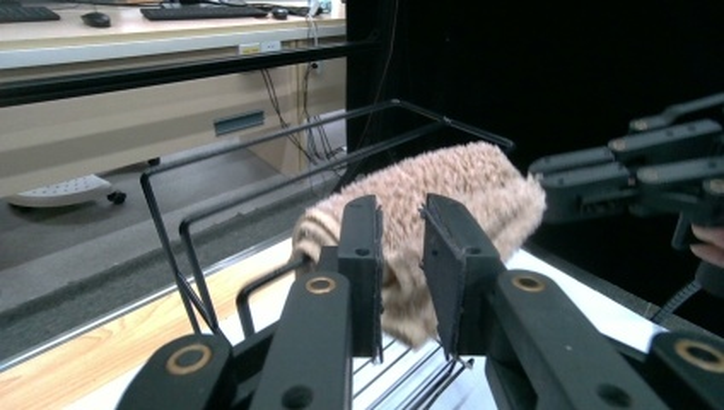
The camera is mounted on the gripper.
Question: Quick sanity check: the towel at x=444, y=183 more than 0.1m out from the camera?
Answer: Yes.

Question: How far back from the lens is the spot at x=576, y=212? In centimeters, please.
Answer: Around 17.0cm.

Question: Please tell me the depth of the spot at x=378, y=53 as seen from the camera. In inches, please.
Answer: Around 53.2in.

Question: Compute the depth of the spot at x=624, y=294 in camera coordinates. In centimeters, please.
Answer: Around 127.5cm.

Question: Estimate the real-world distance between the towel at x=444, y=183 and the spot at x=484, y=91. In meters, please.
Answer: Around 1.272m.

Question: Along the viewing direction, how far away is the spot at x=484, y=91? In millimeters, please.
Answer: Around 1332mm.

